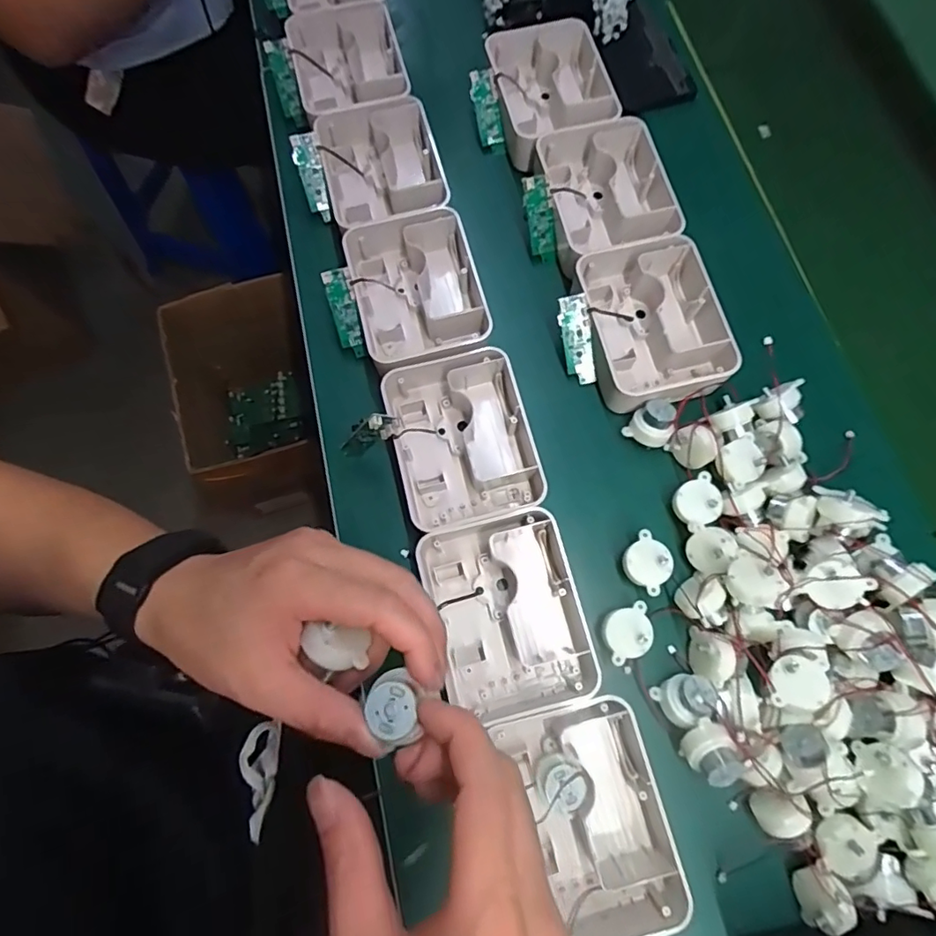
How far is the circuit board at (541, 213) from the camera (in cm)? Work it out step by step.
Opposite edges: (533, 175), (546, 261)
True size ~ 7.5 cm
Size in pixels = sqrt((546 - 533)**2 + (261 - 175)**2) = 87 px
Focal length ~ 530 px
Distance = focal length * true size / size in pixels = 530 * 7.5 / 87 = 45.7 cm
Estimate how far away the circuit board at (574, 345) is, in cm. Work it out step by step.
Opposite edges: (570, 295), (585, 385)
True size ~ 7.4 cm
Size in pixels = sqrt((585 - 570)**2 + (385 - 295)**2) = 91 px
Distance = focal length * true size / size in pixels = 530 * 7.4 / 91 = 43.1 cm
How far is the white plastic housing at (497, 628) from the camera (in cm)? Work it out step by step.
Opposite edges: (481, 522), (531, 712)
True size ~ 13.9 cm
Size in pixels = sqrt((531 - 481)**2 + (712 - 522)**2) = 196 px
Distance = focal length * true size / size in pixels = 530 * 13.9 / 196 = 37.6 cm
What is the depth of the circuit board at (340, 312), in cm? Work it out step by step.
Opposite edges: (333, 269), (357, 358)
True size ~ 7.5 cm
Size in pixels = sqrt((357 - 333)**2 + (358 - 269)**2) = 92 px
Distance = focal length * true size / size in pixels = 530 * 7.5 / 92 = 43.2 cm
